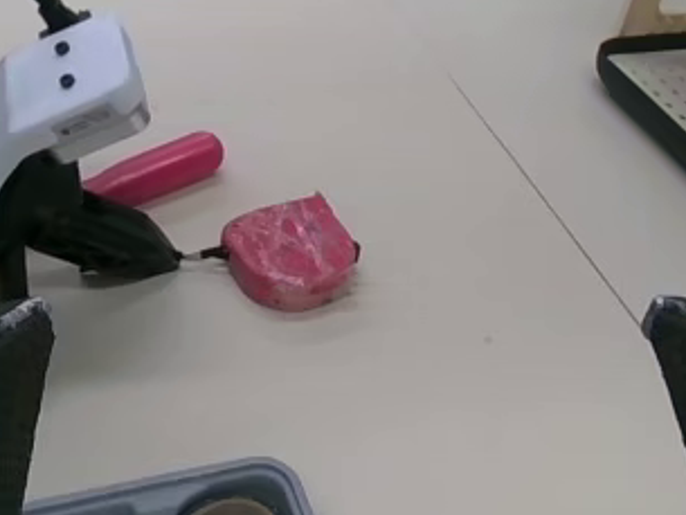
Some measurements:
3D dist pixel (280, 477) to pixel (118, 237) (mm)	130
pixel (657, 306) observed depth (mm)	106
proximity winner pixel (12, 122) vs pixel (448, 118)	pixel (12, 122)
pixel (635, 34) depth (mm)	603
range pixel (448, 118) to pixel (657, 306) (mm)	455
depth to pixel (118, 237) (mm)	374
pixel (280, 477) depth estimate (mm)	312
